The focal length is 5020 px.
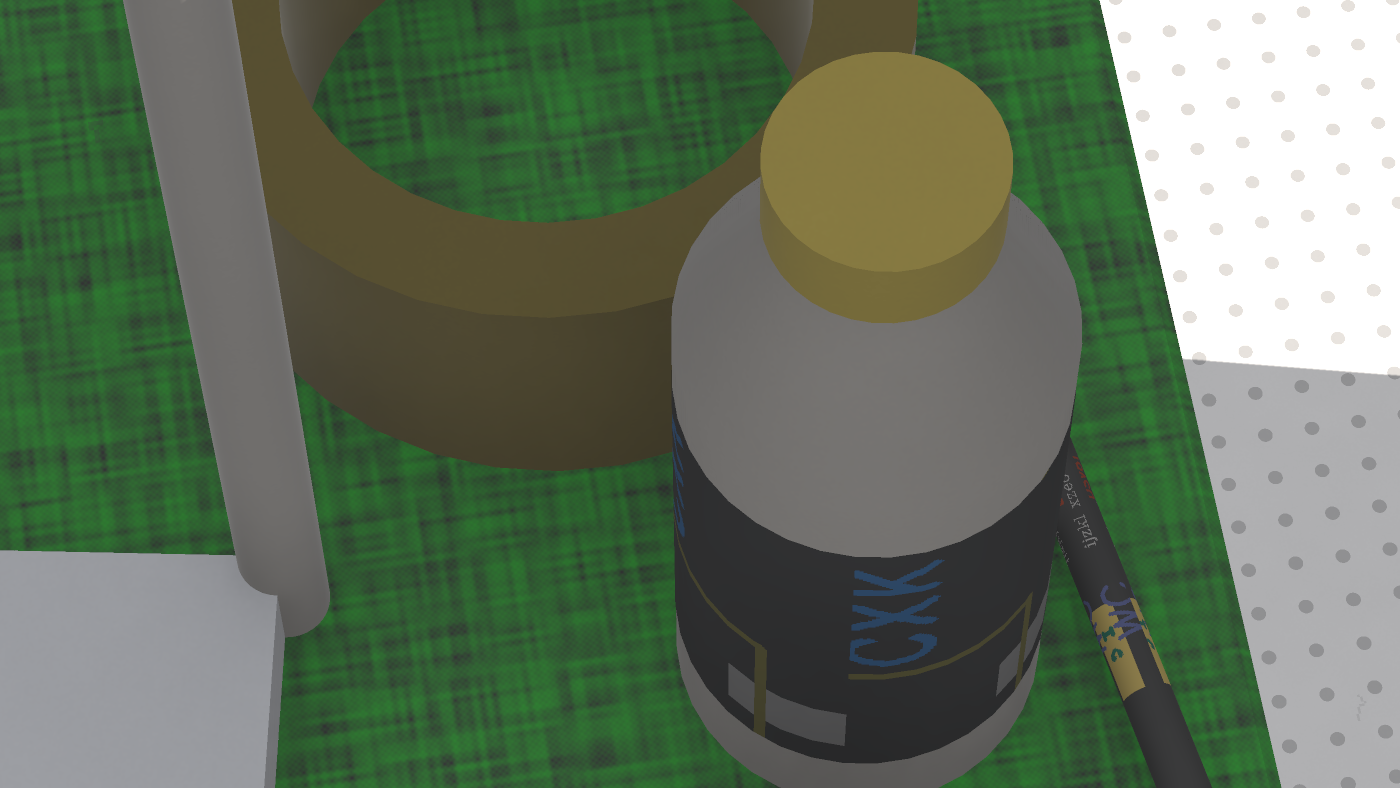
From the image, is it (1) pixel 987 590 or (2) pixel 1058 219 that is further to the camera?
(2) pixel 1058 219

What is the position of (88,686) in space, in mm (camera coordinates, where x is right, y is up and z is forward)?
(-85, -41, 699)

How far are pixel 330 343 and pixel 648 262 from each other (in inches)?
2.10

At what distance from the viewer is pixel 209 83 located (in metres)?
0.580

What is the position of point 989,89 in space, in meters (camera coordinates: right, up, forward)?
(0.044, 0.046, 0.758)

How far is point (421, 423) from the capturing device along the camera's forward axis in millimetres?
723

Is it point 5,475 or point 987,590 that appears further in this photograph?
point 5,475

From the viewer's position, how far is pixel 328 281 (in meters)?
0.698

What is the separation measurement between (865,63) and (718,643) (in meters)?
0.109

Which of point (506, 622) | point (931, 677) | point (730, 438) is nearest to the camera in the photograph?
point (730, 438)

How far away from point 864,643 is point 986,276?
73 mm

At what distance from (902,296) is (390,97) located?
0.598 ft

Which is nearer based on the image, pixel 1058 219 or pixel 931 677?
pixel 931 677

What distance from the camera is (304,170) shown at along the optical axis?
0.697 meters

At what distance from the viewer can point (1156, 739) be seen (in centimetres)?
70.3

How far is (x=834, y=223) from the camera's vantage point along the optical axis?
0.591 metres

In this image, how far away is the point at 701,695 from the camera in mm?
704

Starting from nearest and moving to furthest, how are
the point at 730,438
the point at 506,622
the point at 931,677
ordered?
the point at 730,438
the point at 931,677
the point at 506,622

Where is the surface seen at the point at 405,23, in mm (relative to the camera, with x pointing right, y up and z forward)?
(-45, 56, 764)

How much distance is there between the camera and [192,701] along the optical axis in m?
0.698

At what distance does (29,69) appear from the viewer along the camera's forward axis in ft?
2.495

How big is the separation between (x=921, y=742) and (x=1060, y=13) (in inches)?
5.20
